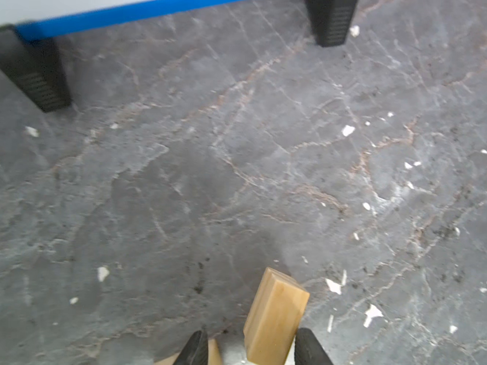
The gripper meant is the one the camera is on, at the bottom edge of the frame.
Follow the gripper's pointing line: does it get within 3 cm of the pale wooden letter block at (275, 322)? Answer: yes
